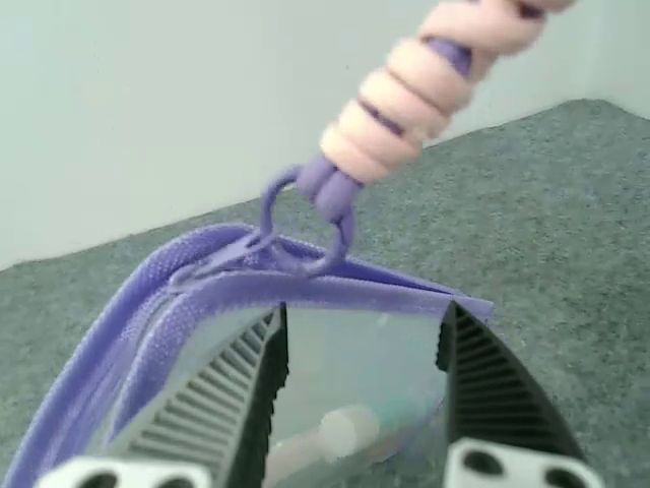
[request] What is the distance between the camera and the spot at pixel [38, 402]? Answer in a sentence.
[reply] From where the picture was taken, the spot at pixel [38, 402] is about 33.9 cm away.
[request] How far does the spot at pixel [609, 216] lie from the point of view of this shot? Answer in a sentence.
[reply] From the viewpoint of this photo, the spot at pixel [609, 216] is 47.3 cm away.
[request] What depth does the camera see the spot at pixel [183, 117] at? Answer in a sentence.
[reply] From where the picture was taken, the spot at pixel [183, 117] is about 48.3 cm away.
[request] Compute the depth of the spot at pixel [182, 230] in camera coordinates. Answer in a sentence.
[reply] From where the picture was taken, the spot at pixel [182, 230] is about 51.8 cm away.
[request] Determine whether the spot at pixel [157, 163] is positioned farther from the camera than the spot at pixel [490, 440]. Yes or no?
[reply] Yes
